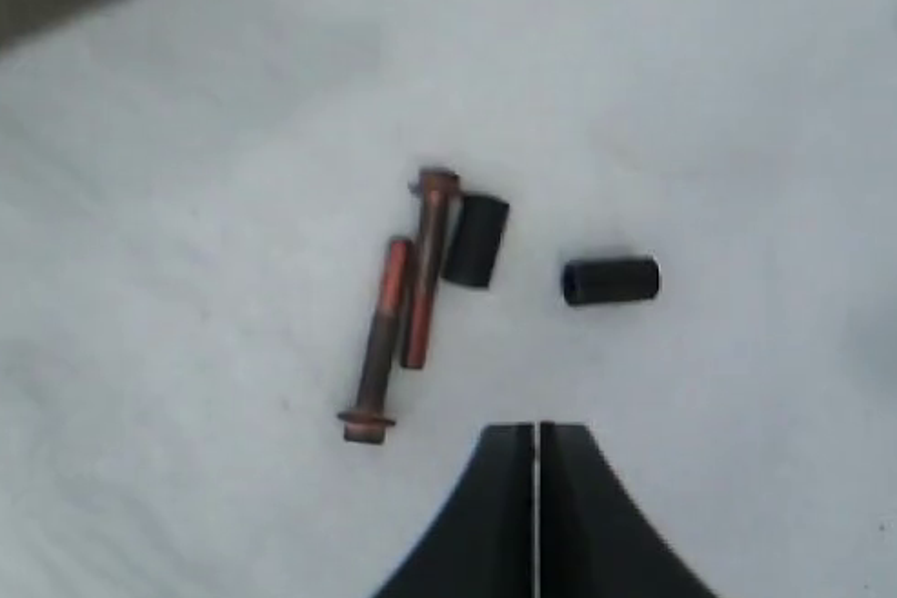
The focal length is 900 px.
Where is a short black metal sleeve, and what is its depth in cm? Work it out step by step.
Position in the image: (479, 231)
Edge pixels: (464, 286), (489, 195)
Apparent span = √((489 − 464)² + (286 − 195)²) = 94 px
Real span ≈ 3.3 cm
Distance = focal length × real span / apparent span = 900 × 3.3 / 94 = 31.6 cm
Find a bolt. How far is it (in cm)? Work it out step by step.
Position in the image: (366, 418)
Edge pixels: (364, 442), (382, 271)
Apparent span = √((382 − 364)² + (442 − 271)²) = 172 px
Real span ≈ 5.8 cm
Distance = focal length × real span / apparent span = 900 × 5.8 / 172 = 30.3 cm
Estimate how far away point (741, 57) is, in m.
0.368
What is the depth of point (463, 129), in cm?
33.2
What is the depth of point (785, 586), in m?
0.359
